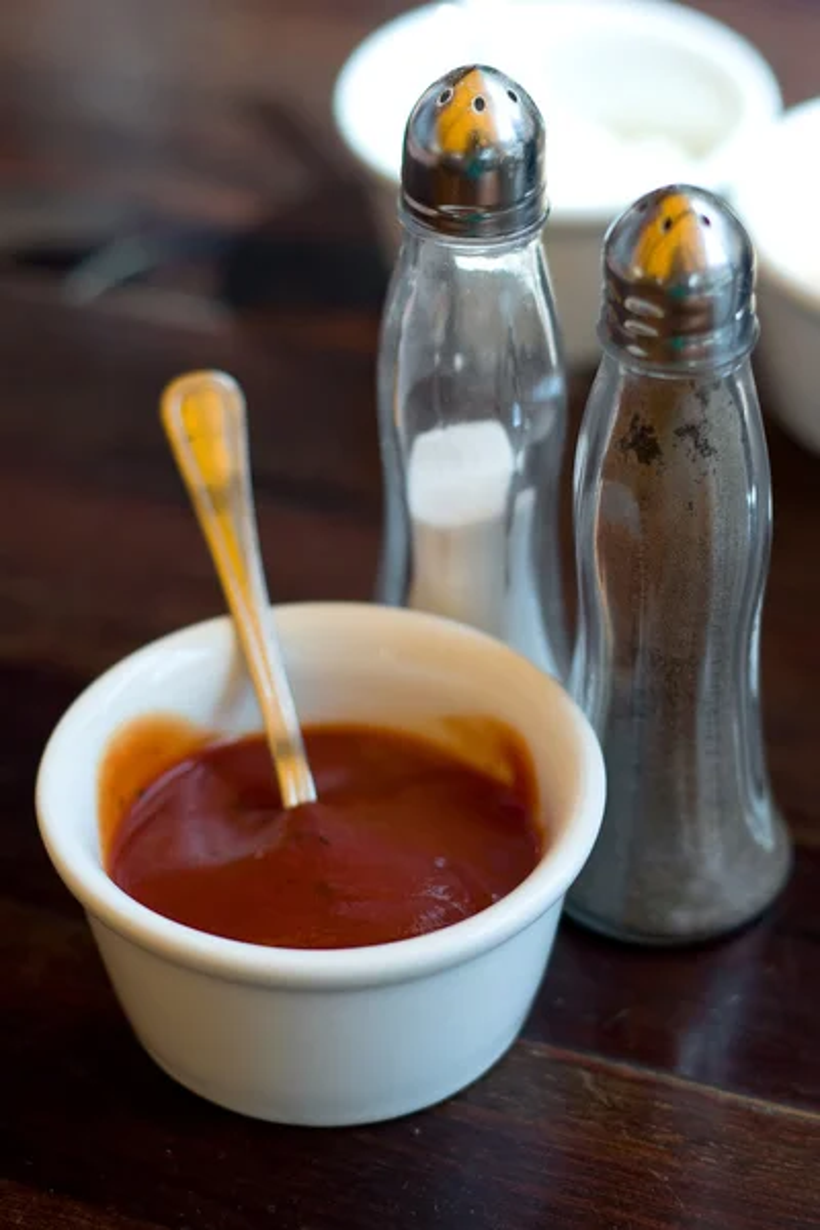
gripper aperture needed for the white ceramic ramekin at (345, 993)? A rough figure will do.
Approximately 8 centimetres
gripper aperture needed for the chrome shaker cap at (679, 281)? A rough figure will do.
Approximately 3 centimetres
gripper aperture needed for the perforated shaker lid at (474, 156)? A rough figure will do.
Approximately 3 centimetres
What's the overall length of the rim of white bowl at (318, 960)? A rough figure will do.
Approximately 8 centimetres
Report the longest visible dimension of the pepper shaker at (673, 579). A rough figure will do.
Approximately 12 centimetres
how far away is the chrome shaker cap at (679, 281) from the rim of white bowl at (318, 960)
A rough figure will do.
Approximately 11 centimetres
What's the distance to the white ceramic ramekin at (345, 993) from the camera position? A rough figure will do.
Approximately 38 centimetres
